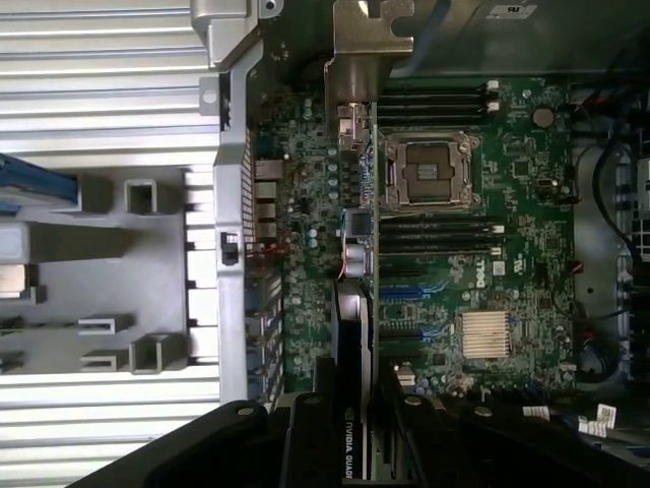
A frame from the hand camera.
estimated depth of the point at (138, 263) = 15.9 inches
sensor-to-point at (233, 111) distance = 9.9 inches
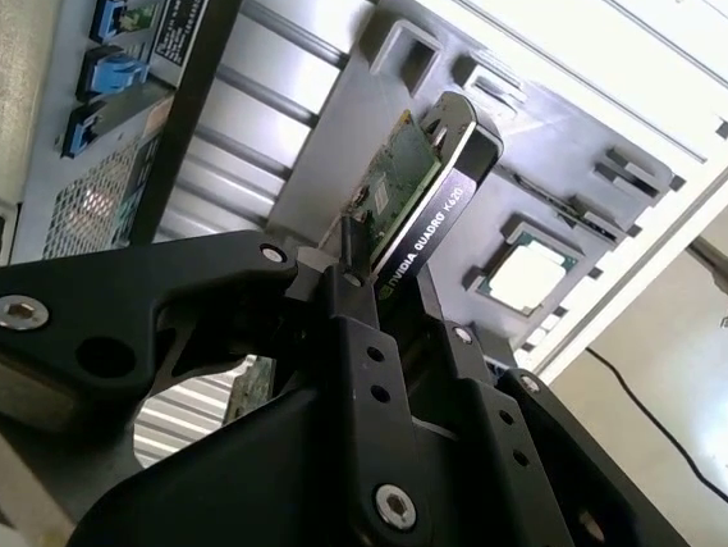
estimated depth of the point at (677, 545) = 3.2 inches
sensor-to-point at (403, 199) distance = 5.1 inches
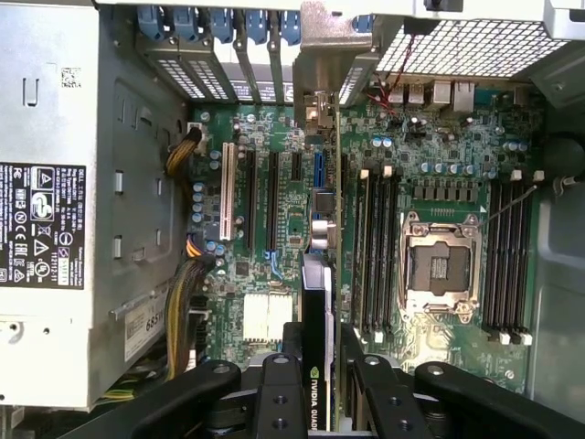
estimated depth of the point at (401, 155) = 12.8 inches
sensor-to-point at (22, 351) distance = 7.5 inches
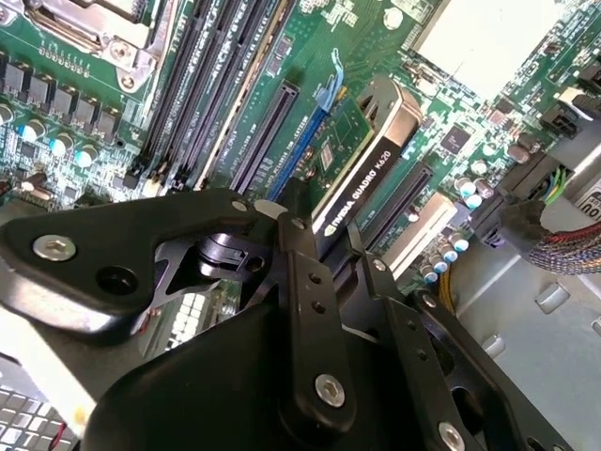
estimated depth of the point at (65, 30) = 6.3 inches
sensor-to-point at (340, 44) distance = 6.6 inches
